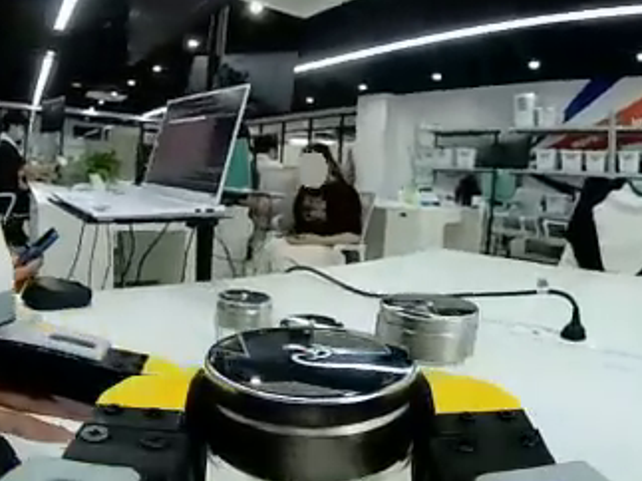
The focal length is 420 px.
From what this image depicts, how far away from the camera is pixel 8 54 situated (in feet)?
15.039

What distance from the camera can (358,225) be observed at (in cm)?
260.8

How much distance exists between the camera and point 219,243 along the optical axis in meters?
2.214

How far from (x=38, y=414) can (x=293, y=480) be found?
161 mm

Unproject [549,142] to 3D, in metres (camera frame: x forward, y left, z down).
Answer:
(4.773, -2.983, -1.189)

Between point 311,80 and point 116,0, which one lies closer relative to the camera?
point 116,0

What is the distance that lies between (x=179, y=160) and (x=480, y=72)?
18.039ft

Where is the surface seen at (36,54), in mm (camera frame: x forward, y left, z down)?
(4727, 4241, -2614)

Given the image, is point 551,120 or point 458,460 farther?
point 551,120

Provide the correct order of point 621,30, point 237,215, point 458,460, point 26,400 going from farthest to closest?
point 621,30
point 237,215
point 26,400
point 458,460

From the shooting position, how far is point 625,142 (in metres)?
3.959

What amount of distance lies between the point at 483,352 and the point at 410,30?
188.71 inches

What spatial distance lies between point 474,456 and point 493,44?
5648 millimetres

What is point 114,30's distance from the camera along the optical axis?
438.0cm

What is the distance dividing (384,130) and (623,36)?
3557mm

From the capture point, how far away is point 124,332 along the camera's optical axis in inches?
17.03

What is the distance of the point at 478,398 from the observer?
0.090 m

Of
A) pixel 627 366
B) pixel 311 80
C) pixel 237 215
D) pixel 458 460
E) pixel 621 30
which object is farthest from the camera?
pixel 311 80

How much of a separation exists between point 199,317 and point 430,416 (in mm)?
477

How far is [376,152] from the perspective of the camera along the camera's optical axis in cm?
586.3

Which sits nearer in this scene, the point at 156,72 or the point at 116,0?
the point at 116,0

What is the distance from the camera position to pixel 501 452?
0.067 meters

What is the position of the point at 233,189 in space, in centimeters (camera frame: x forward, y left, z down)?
(196.1, 41.6, -23.8)
